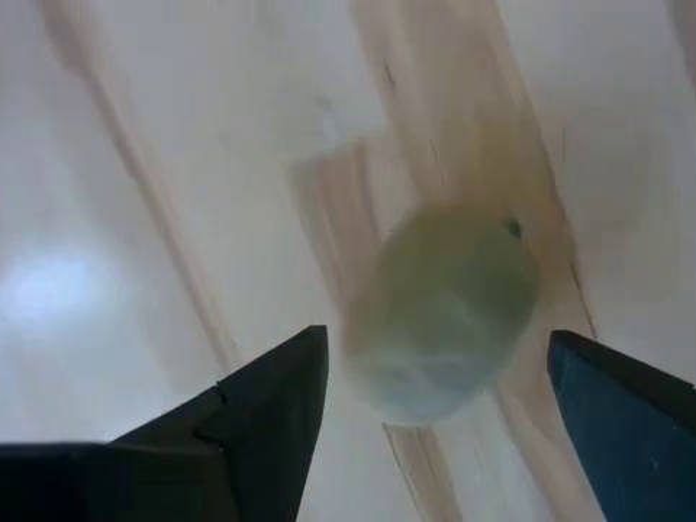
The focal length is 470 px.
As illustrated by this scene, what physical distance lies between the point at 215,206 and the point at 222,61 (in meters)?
0.051

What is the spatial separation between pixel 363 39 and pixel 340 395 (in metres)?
0.129

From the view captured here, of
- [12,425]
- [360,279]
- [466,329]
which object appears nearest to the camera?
[466,329]

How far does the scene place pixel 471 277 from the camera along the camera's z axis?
118 millimetres

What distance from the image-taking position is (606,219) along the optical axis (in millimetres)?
142

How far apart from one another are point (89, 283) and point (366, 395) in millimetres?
141

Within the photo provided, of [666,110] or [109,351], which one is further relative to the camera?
[109,351]

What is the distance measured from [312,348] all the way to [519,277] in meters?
0.061

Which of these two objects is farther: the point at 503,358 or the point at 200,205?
the point at 200,205

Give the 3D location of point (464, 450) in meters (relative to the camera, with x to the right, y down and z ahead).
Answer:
(0.045, 0.072, 0.174)

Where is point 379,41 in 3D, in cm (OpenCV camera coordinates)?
(1.0, -7.1, 15.2)

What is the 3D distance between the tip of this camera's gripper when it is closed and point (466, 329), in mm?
13

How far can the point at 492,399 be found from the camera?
0.167m

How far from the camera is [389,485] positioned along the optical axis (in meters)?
0.187

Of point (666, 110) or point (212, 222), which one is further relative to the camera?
point (212, 222)

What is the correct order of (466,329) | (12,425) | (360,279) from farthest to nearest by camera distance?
(12,425) > (360,279) > (466,329)

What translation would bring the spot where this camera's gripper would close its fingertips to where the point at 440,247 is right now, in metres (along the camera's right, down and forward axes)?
(0.003, -0.024, 0.016)

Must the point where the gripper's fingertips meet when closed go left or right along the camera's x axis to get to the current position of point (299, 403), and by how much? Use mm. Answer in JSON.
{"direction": "left", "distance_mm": 30}

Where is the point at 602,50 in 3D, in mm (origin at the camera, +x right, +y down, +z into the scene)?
(76, -63, 133)

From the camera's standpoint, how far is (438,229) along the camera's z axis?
5.07 inches

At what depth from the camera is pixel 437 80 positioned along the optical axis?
149 millimetres

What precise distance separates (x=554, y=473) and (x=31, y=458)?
0.175 meters

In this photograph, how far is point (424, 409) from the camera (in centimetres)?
12.6

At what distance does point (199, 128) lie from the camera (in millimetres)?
178

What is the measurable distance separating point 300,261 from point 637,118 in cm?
12.2

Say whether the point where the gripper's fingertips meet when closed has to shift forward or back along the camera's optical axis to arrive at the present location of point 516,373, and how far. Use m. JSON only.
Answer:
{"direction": "forward", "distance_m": 0.054}

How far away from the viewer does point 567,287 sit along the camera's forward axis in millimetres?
151
